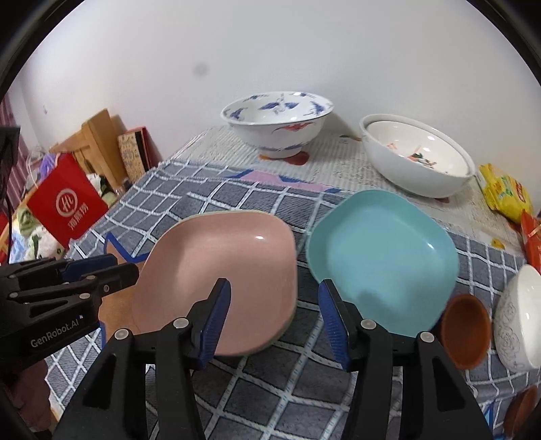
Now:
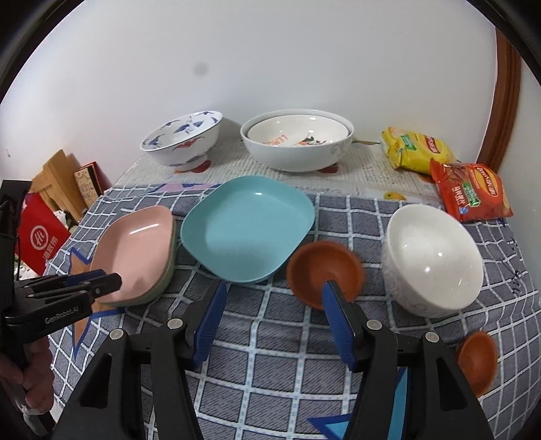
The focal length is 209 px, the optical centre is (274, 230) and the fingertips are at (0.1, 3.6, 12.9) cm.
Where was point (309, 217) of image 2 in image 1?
[451, 260]
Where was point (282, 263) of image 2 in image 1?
[436, 317]
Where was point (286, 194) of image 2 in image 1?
[422, 224]
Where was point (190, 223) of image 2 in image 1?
[317, 240]
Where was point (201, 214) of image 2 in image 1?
[328, 229]
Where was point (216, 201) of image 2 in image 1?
[345, 216]
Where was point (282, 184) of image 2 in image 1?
[419, 211]
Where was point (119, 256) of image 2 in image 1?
[186, 264]
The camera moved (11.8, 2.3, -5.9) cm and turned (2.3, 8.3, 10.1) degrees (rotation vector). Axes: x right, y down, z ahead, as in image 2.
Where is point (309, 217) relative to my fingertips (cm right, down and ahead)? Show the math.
Match in image 1: (451, 260)
Lens distortion: too large to triangulate
Depth by eye ≈ 23.4 cm
Right of the camera = (x − centre x) × depth / focal length = (309 − 274) × 23.4 / 209 = 3.9 cm
Down from the camera = (y − centre y) × depth / focal length = (217 − 230) × 23.4 / 209 = -1.5 cm
From the fingertips = (right, down, depth) − fingertips = (3.9, -1.5, 23.4) − (0.1, 3.6, 12.9) = (3.8, -5.1, 10.5) cm
Between the fingers? no
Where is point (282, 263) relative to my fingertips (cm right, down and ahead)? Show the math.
Match in image 1: (436, 317)
Lens distortion: too large to triangulate
Depth by eye ≈ 19.6 cm
Right of the camera = (x − centre x) × depth / focal length = (282 − 274) × 19.6 / 209 = 0.8 cm
Down from the camera = (y − centre y) × depth / focal length = (263 − 230) × 19.6 / 209 = 3.1 cm
From the fingertips = (right, down, depth) − fingertips = (0.8, 3.1, 19.6) − (0.1, 3.6, 12.9) = (0.7, -0.5, 6.7) cm
Between the fingers? no
